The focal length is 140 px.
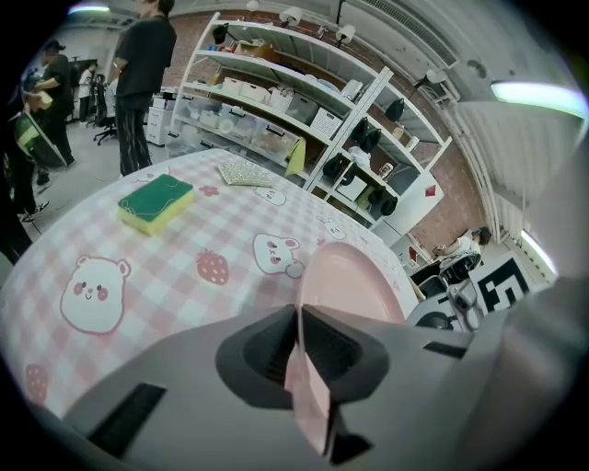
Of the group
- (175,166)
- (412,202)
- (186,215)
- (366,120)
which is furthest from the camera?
(412,202)

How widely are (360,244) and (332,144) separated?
123.0cm

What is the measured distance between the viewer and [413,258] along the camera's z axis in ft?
6.09

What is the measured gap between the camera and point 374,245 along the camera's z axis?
0.45 metres

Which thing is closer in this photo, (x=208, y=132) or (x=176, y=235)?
(x=176, y=235)

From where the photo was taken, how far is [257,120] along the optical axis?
1.03 meters

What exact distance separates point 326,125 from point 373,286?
143.7cm

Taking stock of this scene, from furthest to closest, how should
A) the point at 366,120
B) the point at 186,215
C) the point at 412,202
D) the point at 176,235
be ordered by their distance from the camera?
the point at 412,202 → the point at 366,120 → the point at 186,215 → the point at 176,235

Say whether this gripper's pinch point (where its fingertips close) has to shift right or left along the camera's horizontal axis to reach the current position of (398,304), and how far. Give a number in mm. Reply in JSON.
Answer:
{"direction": "right", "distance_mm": 176}

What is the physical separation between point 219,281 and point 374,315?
0.740ft

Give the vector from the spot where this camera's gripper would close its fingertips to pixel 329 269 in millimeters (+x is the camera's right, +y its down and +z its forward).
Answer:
(42, -8, 79)

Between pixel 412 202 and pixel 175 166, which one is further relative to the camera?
pixel 412 202

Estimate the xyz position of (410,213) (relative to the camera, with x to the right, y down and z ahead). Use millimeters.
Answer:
(1516, -296, 1487)

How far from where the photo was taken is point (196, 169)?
238 mm

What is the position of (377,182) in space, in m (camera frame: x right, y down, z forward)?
(0.943, -0.611, 1.377)

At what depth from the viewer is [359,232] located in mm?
456

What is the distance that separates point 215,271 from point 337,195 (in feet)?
5.25

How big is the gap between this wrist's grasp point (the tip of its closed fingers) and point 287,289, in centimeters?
6.3

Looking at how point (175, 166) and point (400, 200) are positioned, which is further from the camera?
point (400, 200)

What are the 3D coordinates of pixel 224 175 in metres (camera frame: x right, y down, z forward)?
(-0.147, -0.129, 0.260)

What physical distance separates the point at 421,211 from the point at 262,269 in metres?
2.15

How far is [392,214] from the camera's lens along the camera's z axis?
1545 mm

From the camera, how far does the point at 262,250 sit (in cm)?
19.2

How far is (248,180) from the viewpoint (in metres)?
0.29

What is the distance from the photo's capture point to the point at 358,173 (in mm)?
1473

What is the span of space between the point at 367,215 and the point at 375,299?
1653mm

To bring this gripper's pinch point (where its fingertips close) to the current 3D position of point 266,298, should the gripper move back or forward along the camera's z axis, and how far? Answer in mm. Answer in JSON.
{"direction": "forward", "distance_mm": 37}
